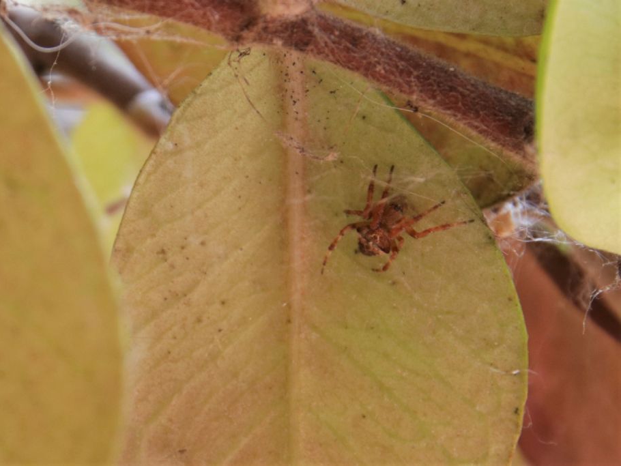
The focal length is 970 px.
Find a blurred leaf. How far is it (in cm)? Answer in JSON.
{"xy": [109, 159], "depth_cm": 10.8}
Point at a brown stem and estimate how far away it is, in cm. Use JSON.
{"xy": [87, 65], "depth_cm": 8.7}
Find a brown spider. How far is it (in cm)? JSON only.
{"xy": [385, 225], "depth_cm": 6.7}
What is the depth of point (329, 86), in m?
0.06
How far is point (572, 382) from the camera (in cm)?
7.7
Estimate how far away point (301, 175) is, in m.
0.06
